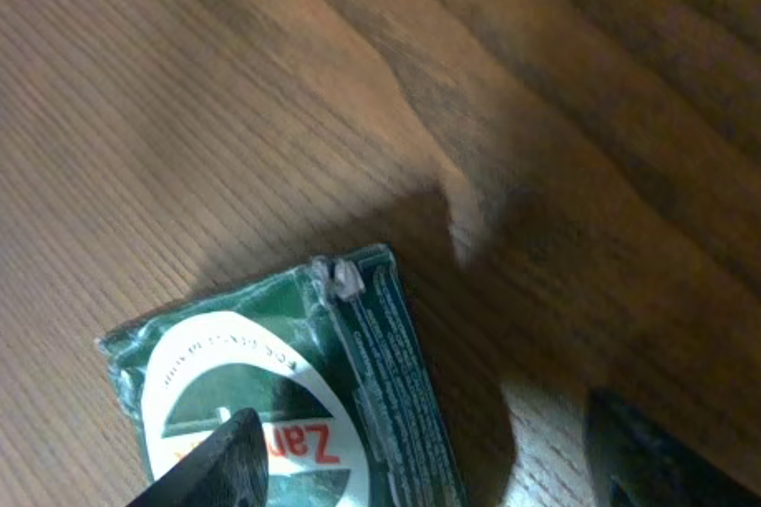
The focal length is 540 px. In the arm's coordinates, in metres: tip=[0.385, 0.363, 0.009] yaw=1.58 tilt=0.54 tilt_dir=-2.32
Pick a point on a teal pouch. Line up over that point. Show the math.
Teal pouch: at (290, 347)
Where the gripper would land: (411, 448)
Error right in the image ≈ -0.019 m
Error up in the image ≈ 0.019 m
Image right, in the arm's axes = (cos(yaw), sin(yaw)) = (cos(1.58), sin(1.58)) = (-0.009, 1.000)
Image up, in the arm's axes = (-sin(yaw), cos(yaw)) = (-1.000, -0.009)
Move = error right * image right + error up * image up = -0.019 * (-0.009, 1.000) + 0.019 * (-1.000, -0.009) = (-0.019, -0.019) m
Target = tip + move = (0.385, 0.363) + (-0.019, -0.019) = (0.366, 0.344) m
Distance to move = sqrt((-0.019)^2 + (-0.019)^2) = 0.027 m
Lined up to begin with (within 0.02 m)? 0.027 >= 0.02, so no
